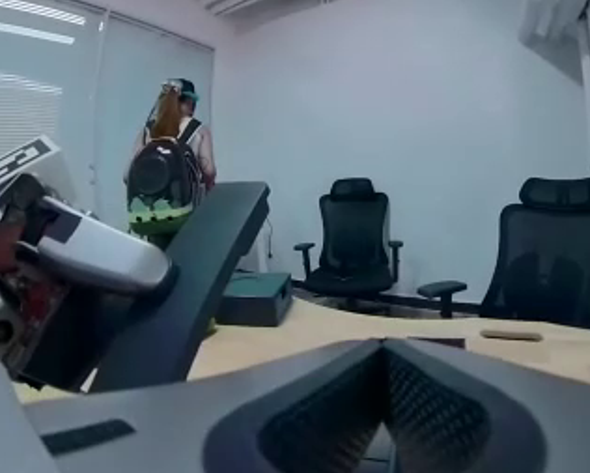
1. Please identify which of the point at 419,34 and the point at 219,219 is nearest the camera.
Pretty sure it's the point at 219,219.
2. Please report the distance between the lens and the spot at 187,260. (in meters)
About 0.16 metres.
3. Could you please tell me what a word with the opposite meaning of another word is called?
A word with the opposite meaning of another is called an antonym.
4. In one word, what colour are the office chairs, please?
Black
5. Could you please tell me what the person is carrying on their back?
A backpack
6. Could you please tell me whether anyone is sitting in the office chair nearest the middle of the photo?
No, that chair is empty.
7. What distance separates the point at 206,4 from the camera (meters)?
It's 2.18 metres away.
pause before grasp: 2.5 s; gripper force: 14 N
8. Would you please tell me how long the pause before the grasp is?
The pause before the grasp is 2.5 s.
